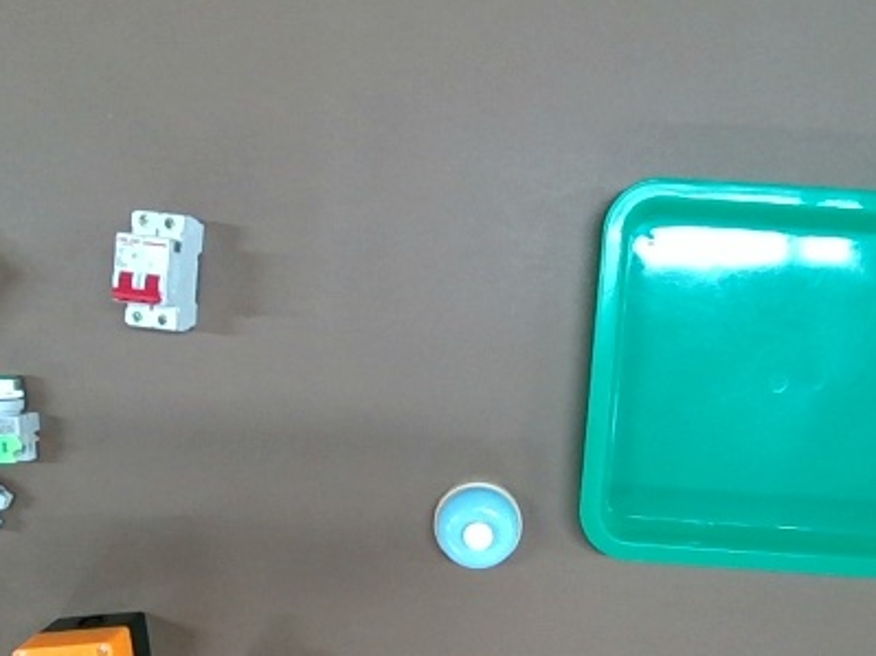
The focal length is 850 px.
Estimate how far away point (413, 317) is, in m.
0.611
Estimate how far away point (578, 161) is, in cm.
59.1
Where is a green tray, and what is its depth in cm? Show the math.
Pixel: (835, 378)
Opposite edges: (828, 571), (853, 192)
Size in pixels = sqrt((853 - 828)^2 + (571 - 192)^2) = 380 px
Real size: about 26.1 cm
Distance from the camera = focal length * real size / size in pixels = 850 * 26.1 / 380 = 58.4 cm
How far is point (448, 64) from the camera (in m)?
0.585
